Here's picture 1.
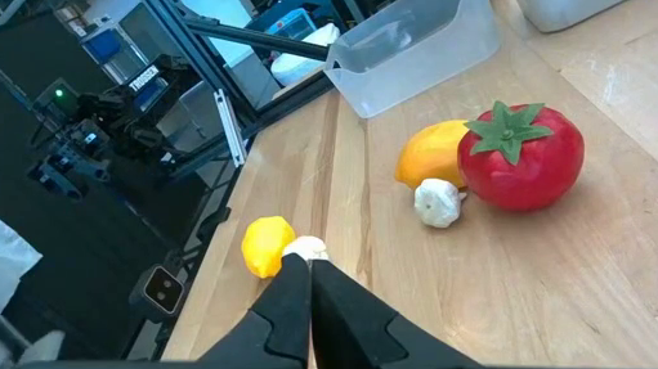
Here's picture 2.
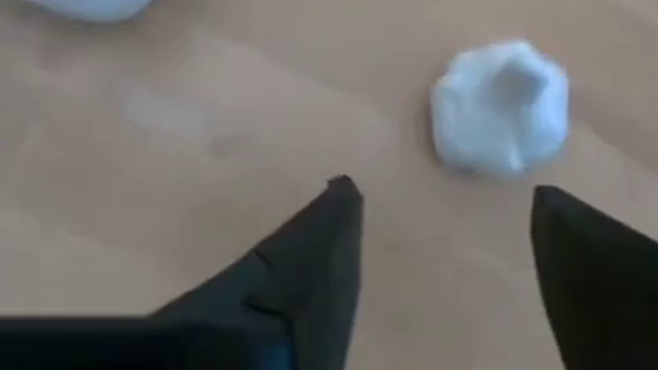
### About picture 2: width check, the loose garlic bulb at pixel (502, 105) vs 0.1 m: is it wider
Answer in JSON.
{"answer": false}

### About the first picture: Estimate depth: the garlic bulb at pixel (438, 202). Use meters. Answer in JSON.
{"answer_m": 0.30}

